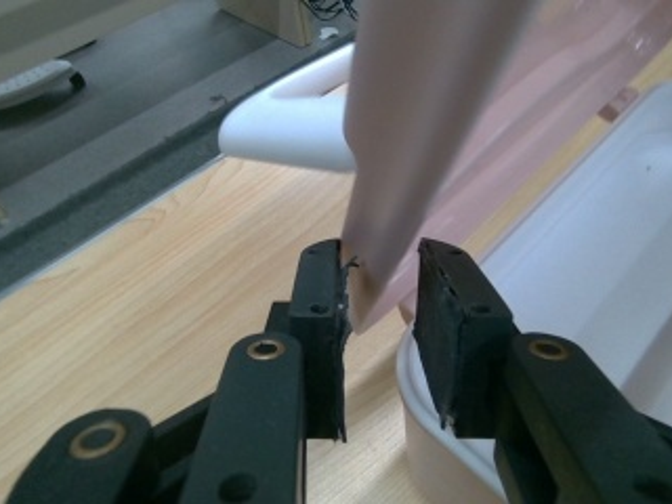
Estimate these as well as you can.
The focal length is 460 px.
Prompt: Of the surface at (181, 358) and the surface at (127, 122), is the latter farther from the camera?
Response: Yep.

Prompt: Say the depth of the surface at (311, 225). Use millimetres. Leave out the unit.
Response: 358

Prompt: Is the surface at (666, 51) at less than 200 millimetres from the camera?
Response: Nope.

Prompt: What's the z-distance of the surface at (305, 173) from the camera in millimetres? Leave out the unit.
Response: 396

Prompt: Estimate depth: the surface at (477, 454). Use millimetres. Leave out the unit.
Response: 115

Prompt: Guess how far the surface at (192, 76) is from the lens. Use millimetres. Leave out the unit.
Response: 1593

